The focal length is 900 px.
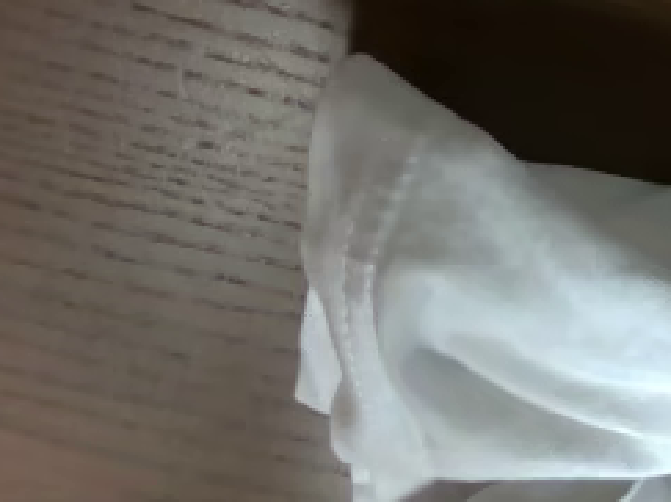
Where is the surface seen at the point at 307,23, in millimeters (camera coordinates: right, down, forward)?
(-4, -36, 147)

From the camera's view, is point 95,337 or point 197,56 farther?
point 95,337

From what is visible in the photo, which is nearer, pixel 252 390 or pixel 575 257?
pixel 575 257

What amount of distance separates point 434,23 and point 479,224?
0.038 meters

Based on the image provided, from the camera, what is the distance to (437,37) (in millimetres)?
145

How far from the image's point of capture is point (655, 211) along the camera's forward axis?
14.3 cm

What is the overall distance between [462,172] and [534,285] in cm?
2.0

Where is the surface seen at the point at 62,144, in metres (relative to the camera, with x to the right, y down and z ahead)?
(-0.044, -0.018, 0.165)

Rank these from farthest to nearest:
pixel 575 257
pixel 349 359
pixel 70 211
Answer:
1. pixel 70 211
2. pixel 349 359
3. pixel 575 257

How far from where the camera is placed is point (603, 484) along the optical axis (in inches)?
6.52

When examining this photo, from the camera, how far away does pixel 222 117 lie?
15.8 cm

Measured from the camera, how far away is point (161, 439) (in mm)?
199

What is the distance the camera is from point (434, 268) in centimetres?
13.0

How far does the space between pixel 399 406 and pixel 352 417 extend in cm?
1.2

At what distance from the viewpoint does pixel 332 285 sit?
0.141 metres

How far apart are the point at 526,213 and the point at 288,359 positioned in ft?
0.244

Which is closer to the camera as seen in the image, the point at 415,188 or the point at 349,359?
the point at 415,188

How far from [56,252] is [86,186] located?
16 millimetres

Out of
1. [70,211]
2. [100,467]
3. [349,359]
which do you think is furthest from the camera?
[100,467]

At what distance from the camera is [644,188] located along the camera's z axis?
14.8 centimetres

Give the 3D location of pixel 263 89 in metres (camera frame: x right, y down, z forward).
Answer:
(-0.011, -0.027, 0.154)

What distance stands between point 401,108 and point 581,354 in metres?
0.046

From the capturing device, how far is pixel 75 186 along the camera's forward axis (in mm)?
169
